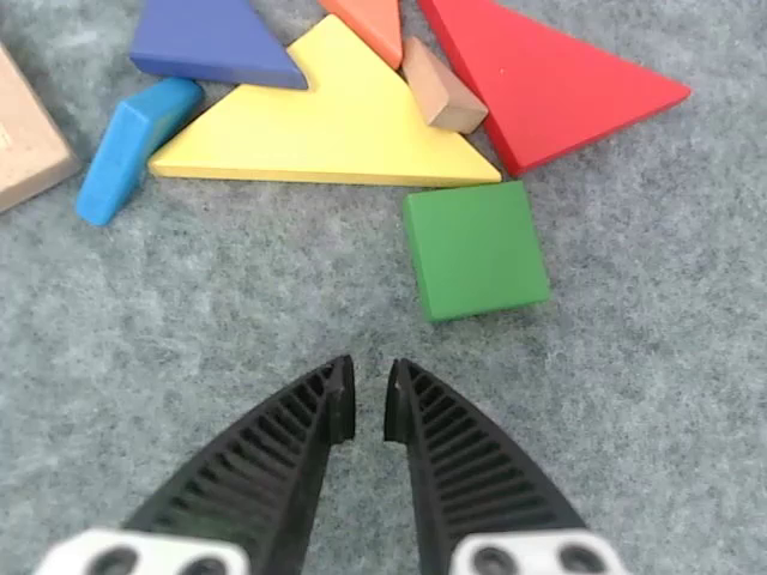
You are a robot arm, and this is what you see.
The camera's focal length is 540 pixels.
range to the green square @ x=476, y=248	15.7 centimetres
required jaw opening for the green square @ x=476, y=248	3.7 centimetres
